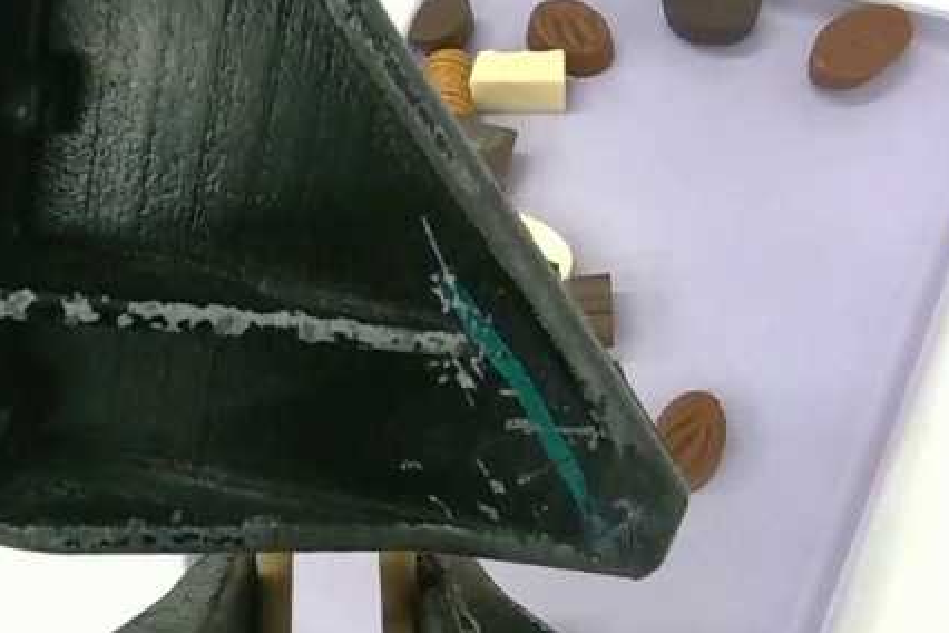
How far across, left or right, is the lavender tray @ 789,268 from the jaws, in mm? 160 mm right.
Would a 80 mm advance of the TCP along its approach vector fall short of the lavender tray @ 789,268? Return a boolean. True
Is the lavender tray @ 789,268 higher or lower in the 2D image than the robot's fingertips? Higher.
